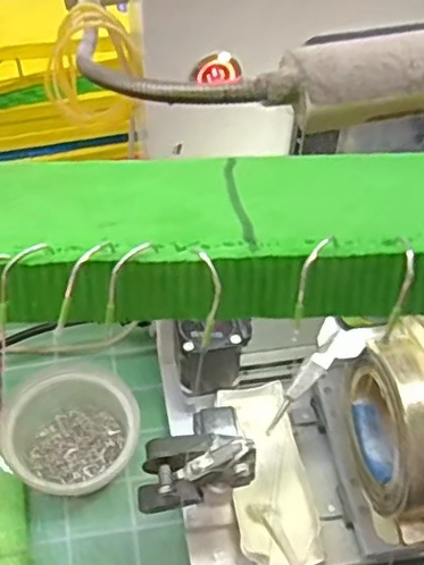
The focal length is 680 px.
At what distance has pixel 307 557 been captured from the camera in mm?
434

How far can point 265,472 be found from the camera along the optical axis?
18.40 inches

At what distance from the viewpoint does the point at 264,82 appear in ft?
0.67

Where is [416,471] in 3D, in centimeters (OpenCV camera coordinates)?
(9.5, 9.0, 32.1)

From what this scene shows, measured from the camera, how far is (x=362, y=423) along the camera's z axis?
38.7 centimetres

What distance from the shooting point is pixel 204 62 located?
300mm

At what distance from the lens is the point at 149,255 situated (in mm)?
110

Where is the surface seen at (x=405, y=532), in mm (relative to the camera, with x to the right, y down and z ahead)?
(97, 127, 340)

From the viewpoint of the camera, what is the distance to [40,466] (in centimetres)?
47.6

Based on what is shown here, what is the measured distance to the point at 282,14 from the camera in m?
0.29

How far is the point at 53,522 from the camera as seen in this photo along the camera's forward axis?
1.533 feet
